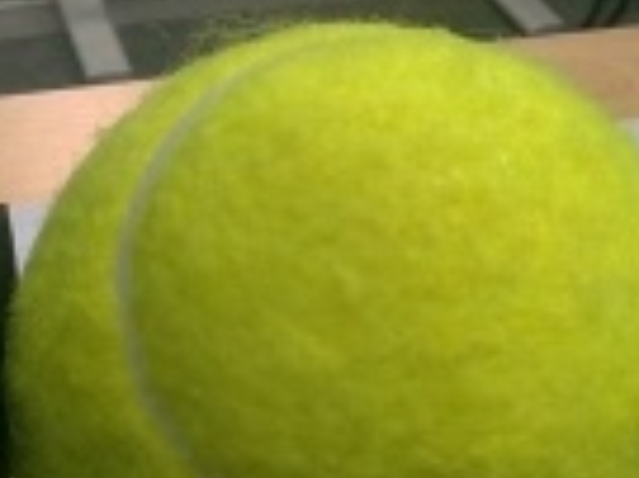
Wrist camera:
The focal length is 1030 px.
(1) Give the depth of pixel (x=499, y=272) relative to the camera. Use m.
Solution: 0.087 m
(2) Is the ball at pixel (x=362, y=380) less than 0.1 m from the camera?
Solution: yep
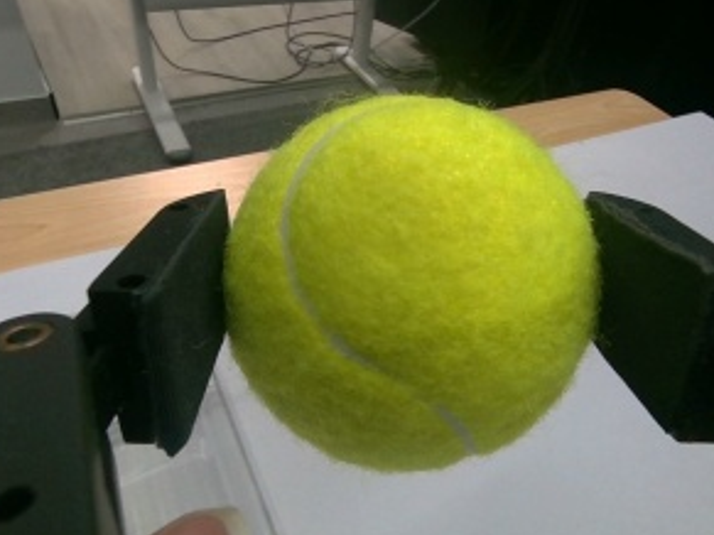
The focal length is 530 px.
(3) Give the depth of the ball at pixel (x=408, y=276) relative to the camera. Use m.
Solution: 0.084 m
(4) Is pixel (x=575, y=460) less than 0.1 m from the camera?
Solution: nope
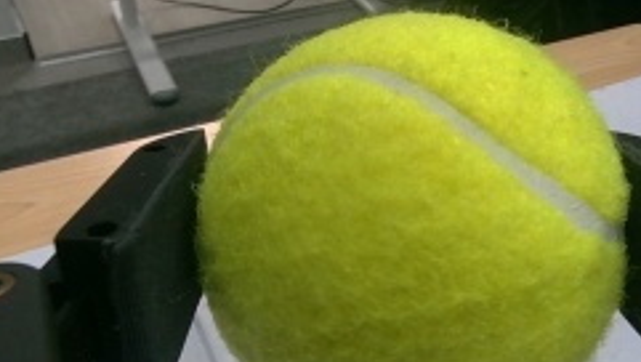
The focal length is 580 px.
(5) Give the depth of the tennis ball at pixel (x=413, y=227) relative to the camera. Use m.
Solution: 0.077 m
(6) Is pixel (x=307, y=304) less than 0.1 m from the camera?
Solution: yep
